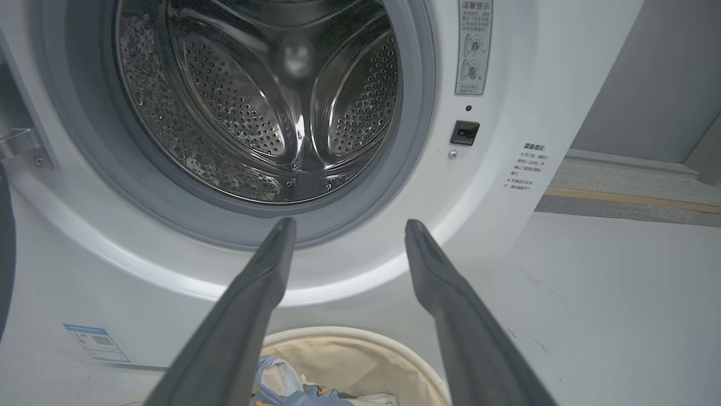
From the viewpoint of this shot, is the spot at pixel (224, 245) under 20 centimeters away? nope
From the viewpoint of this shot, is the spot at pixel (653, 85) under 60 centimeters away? nope
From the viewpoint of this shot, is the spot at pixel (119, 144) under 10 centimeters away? nope
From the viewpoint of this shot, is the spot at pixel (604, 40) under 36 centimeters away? yep
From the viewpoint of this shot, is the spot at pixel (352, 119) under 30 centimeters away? nope
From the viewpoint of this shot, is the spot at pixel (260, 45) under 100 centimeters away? yep
